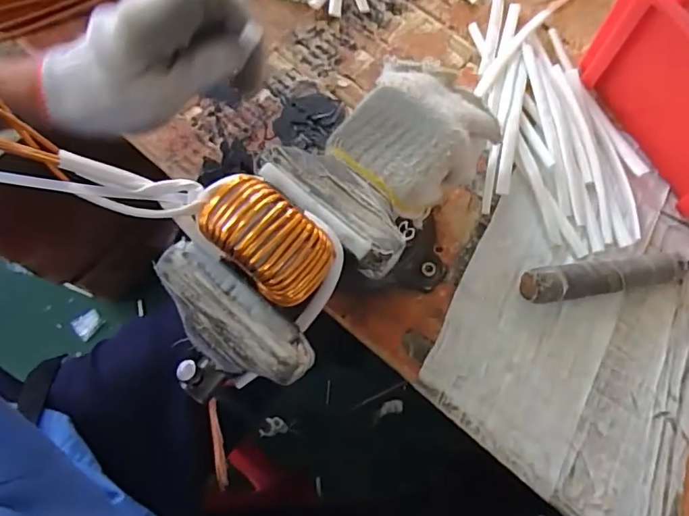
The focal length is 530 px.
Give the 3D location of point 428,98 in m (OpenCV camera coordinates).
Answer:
(0.058, -0.111, 0.371)

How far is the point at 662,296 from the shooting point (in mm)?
425

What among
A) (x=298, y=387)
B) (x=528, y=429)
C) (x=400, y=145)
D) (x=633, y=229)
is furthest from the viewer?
(x=298, y=387)

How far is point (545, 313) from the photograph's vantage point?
1.393ft

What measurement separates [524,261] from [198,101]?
325 mm

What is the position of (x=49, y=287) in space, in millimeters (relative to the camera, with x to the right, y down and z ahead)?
(-726, 72, 1313)

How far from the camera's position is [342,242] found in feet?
1.014

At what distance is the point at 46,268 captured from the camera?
996mm

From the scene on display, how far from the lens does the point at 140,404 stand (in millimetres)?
540

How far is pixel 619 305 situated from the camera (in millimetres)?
423

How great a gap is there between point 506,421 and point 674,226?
21.9 cm

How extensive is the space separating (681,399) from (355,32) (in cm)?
42.1

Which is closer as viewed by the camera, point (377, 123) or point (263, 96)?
point (377, 123)

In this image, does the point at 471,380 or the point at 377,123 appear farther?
the point at 471,380

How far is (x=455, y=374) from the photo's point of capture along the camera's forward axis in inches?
16.13

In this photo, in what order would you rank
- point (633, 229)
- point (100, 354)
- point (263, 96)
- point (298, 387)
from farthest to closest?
point (298, 387) > point (100, 354) > point (263, 96) > point (633, 229)

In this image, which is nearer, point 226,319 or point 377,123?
point 226,319

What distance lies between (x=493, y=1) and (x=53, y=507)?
0.580 m

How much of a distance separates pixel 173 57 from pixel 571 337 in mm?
353

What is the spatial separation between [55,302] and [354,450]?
801 millimetres

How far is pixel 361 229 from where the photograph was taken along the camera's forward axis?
1.030ft

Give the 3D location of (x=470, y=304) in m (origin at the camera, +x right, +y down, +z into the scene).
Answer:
(0.100, 0.037, 0.424)

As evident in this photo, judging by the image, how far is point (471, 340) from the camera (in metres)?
0.415
